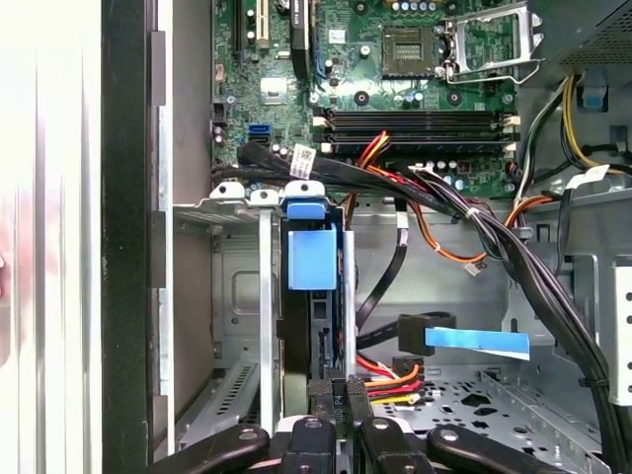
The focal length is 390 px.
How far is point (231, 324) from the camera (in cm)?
32.3
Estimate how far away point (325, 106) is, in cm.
31.4
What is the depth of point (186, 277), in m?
0.249
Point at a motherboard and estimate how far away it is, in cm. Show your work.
Position in the image: (321, 74)
Endpoints: (213, 95), (515, 99)
Apparent span = √((515 − 213)² + (99 − 95)²) = 302 px
Physical span ≈ 24.2 cm
Depth = focal length × physical span ÷ apparent span = 390 × 24.2 ÷ 302 = 31.3 cm
